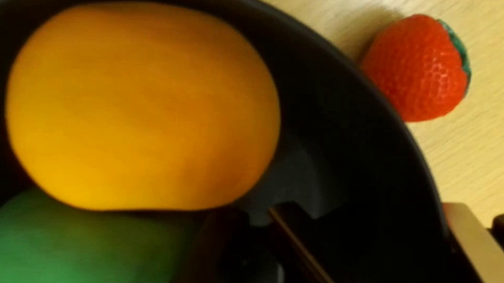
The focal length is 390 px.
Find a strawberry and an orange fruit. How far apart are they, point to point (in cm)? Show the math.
Strawberry: at (414, 63), depth ~ 14.9 cm
Orange fruit: at (142, 105), depth ~ 9.8 cm
Gap across the image ~ 8.7 cm
Depth gap = 14.9 - 9.8 = 5.1 cm
Distance = sqrt(gap across the image**2 + depth gap**2) = sqrt(8.7**2 + 5.1**2) = 10.1 cm
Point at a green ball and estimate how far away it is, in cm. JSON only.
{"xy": [70, 266], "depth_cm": 10.6}
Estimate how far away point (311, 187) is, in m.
0.190
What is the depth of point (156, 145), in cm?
10.1
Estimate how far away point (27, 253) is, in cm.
10.7
